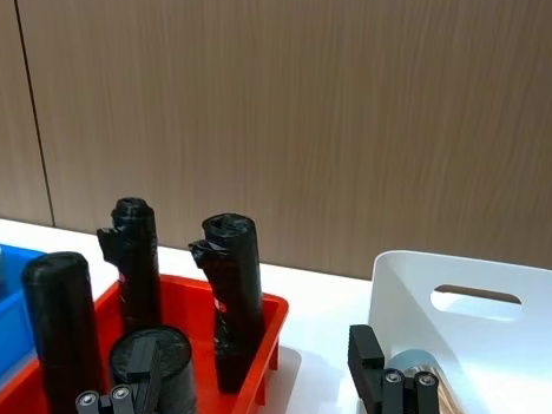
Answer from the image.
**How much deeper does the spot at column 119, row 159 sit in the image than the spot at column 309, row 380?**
around 19.5 cm

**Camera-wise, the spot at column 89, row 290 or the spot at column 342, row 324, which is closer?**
the spot at column 89, row 290

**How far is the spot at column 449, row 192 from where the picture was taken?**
around 55.6 cm

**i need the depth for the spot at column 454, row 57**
around 49.9 cm

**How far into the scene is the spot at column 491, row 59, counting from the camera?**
around 49.2 cm

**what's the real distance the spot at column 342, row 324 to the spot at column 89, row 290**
around 30.5 cm

